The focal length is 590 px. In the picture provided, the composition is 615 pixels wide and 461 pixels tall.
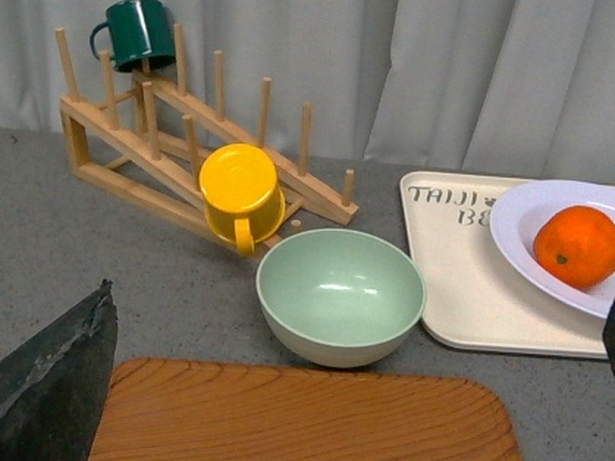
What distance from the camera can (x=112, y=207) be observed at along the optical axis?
644 millimetres

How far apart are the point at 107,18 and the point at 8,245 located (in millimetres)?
282

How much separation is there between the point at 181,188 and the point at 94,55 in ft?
0.780

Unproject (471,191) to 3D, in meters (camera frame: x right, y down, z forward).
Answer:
(0.202, -0.048, 0.721)

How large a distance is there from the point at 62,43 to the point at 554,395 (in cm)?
56.3

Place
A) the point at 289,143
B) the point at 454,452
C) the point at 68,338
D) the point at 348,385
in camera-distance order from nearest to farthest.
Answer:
the point at 68,338, the point at 454,452, the point at 348,385, the point at 289,143

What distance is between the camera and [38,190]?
2.184 feet

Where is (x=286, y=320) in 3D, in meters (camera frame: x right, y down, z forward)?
(-0.017, 0.075, 0.495)

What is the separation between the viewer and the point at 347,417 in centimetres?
42.8

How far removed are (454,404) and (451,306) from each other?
0.118 meters

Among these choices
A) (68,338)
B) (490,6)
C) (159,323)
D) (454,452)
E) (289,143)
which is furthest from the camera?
(289,143)

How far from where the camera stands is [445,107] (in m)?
0.722

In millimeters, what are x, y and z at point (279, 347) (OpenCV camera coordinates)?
(-23, 96, 490)

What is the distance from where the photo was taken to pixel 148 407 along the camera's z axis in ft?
1.390

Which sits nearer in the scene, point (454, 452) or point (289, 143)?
point (454, 452)

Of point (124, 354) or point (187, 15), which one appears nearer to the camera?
point (124, 354)

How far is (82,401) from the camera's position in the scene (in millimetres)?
86

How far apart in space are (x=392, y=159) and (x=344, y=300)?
11.29 inches

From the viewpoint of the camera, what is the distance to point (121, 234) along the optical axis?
1.993 ft

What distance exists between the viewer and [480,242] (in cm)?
63.0

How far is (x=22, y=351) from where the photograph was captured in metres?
0.080

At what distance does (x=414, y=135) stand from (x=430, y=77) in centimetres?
8.1

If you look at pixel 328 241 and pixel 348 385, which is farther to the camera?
pixel 328 241
